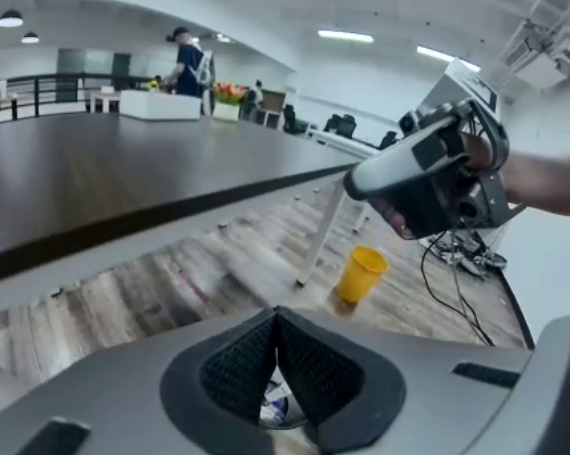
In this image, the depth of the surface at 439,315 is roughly 125.7 centimetres.
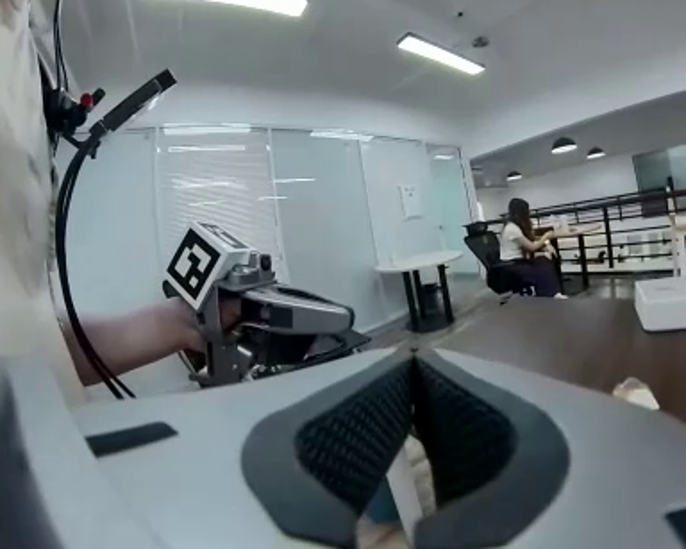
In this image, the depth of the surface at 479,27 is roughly 229.4 centimetres.
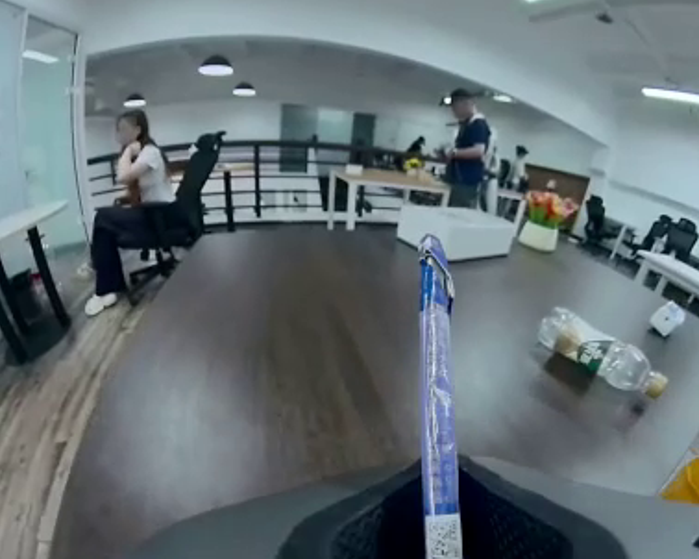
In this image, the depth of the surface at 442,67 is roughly 321.7 centimetres.
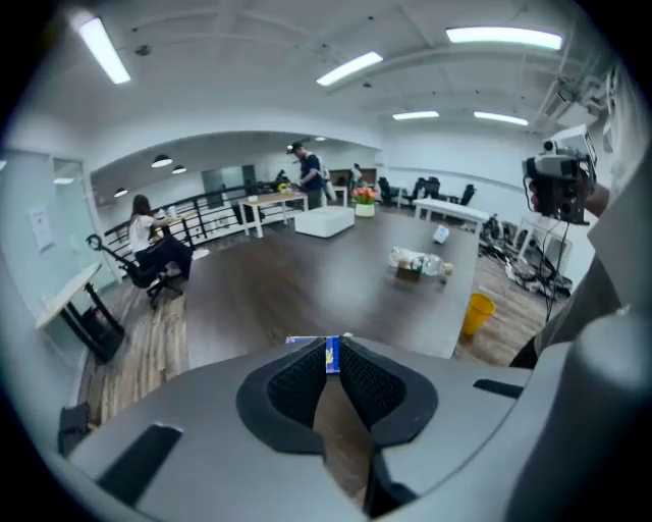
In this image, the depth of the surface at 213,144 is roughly 361.6 centimetres.
